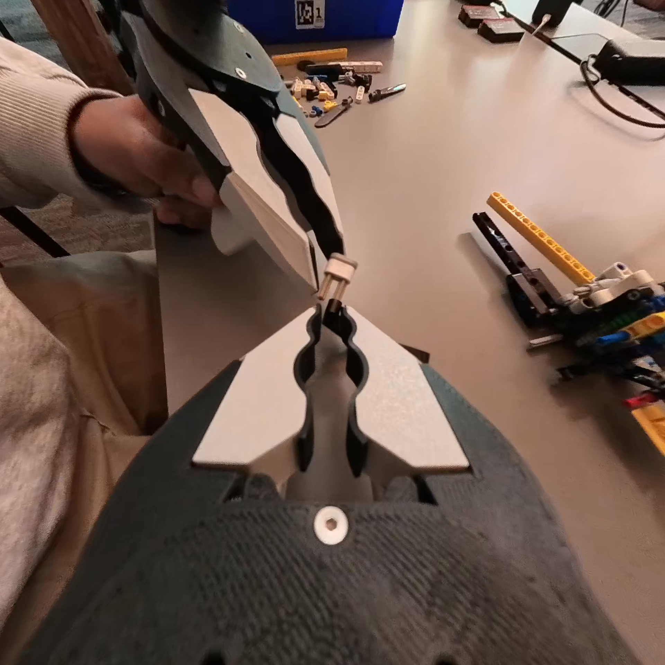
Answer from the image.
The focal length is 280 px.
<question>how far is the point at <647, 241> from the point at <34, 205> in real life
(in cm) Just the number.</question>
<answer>51.3</answer>
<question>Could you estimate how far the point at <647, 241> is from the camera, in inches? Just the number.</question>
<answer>9.5</answer>
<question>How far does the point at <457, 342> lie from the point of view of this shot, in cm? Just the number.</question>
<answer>19.0</answer>
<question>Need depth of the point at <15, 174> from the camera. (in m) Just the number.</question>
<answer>0.190</answer>
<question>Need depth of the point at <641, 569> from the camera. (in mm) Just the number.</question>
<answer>135</answer>
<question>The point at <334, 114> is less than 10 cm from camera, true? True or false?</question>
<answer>False</answer>
